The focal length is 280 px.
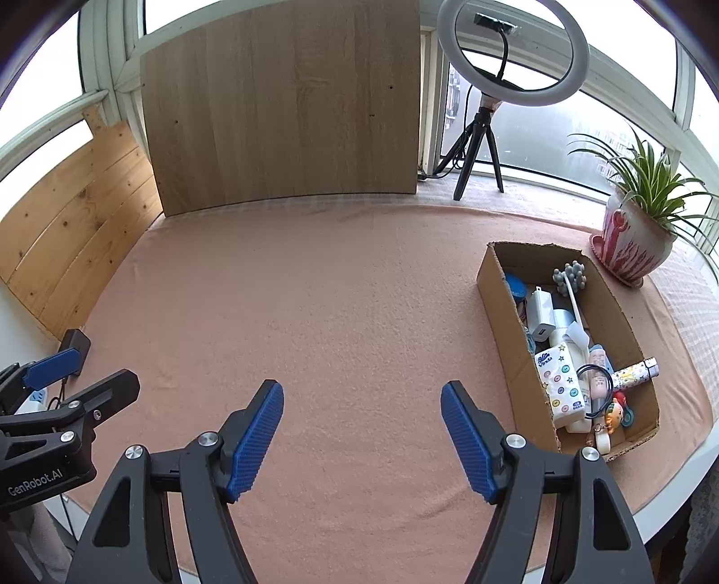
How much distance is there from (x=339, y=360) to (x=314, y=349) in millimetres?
29

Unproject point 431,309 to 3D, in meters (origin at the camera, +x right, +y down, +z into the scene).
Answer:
(0.081, -0.003, 0.310)

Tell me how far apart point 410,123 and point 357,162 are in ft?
0.397

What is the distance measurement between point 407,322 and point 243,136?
435 mm

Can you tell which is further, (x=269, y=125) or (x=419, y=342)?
(x=269, y=125)

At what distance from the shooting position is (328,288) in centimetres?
33.3

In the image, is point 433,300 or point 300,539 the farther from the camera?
point 433,300

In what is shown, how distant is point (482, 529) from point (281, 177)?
58.2 centimetres

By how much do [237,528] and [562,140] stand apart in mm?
940

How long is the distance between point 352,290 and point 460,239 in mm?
190

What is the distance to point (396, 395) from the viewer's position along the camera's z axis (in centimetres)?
24.8

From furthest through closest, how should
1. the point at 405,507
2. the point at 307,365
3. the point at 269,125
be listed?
the point at 269,125 > the point at 307,365 > the point at 405,507

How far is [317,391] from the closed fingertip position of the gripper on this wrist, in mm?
135

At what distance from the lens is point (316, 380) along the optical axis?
0.259m

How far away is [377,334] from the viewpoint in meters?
0.290

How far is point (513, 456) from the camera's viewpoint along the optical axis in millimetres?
64

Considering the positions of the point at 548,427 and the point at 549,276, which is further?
the point at 549,276

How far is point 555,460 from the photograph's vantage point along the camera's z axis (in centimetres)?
6.0

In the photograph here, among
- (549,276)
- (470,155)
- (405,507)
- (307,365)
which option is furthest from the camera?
(470,155)

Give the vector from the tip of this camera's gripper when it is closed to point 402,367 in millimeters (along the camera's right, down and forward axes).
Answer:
(40, 17, 137)

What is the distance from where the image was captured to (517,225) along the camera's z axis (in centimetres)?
42.0

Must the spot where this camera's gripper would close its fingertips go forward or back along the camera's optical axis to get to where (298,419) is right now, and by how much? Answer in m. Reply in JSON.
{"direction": "forward", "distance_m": 0.105}

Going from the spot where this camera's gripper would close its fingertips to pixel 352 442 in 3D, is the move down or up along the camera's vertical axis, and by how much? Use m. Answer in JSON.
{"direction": "down", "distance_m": 0.076}

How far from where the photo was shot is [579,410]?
167 millimetres

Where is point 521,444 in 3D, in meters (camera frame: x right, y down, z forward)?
(0.049, 0.040, 0.067)

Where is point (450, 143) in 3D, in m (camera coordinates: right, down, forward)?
(0.201, -0.380, 0.518)

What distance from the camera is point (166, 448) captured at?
20.6cm
